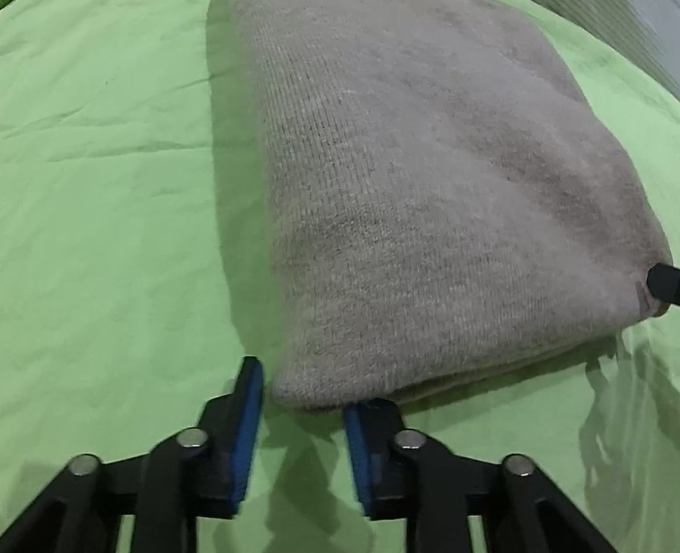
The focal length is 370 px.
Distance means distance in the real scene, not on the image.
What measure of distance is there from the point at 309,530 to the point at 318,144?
0.465 ft

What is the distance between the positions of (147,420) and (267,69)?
15.2 centimetres

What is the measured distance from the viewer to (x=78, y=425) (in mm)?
111

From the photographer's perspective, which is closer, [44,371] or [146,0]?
[44,371]

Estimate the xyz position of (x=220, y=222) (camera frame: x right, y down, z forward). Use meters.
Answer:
(-0.054, -0.025, 0.159)

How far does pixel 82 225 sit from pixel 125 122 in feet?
0.23

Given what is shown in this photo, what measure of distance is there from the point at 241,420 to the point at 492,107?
164mm

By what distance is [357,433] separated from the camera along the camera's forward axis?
0.283 ft

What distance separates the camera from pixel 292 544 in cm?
11.2

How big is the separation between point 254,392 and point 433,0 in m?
0.26

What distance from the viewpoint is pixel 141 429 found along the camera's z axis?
116 millimetres

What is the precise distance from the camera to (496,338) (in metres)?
0.11

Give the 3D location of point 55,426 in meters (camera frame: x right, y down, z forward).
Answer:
(-0.116, 0.064, 0.108)

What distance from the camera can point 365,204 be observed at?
0.11 m

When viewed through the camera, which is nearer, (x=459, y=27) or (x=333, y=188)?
(x=333, y=188)

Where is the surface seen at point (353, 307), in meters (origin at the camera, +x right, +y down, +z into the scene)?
(0.004, 0.009, 0.102)

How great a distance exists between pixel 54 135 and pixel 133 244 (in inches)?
4.17

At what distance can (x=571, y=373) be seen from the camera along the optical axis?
6.88 inches

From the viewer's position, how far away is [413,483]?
6.6 centimetres

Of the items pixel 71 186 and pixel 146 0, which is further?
pixel 146 0

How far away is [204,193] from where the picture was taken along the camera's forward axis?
0.16m

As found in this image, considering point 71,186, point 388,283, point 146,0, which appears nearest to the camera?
point 388,283

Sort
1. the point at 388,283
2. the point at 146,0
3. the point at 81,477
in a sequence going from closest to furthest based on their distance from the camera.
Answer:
the point at 81,477 → the point at 388,283 → the point at 146,0
